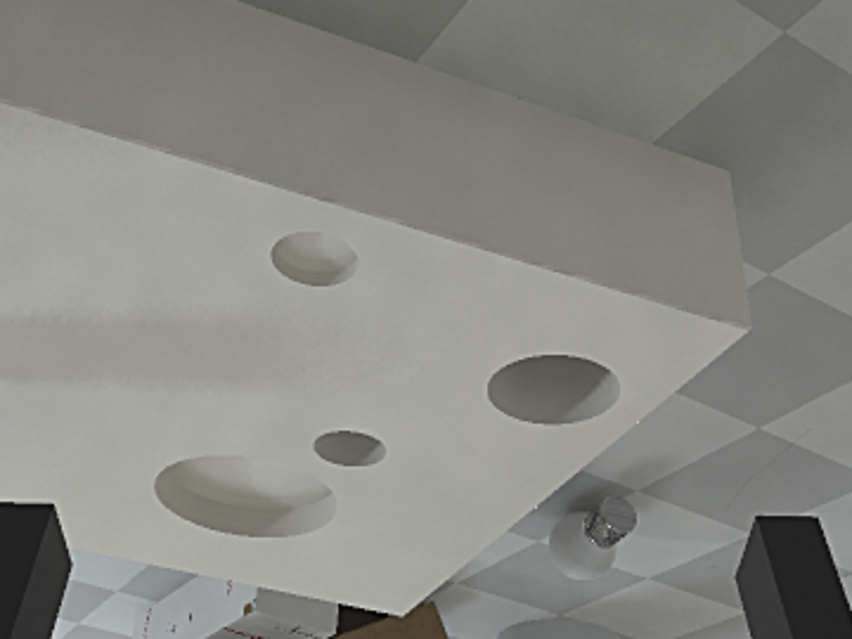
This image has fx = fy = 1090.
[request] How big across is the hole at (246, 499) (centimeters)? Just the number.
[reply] 5
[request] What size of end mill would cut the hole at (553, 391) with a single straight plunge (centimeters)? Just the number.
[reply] 3
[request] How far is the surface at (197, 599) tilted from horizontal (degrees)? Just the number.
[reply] 90
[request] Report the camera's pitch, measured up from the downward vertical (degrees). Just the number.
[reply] 55
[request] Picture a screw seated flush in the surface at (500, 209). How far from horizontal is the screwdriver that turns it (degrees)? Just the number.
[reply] 0
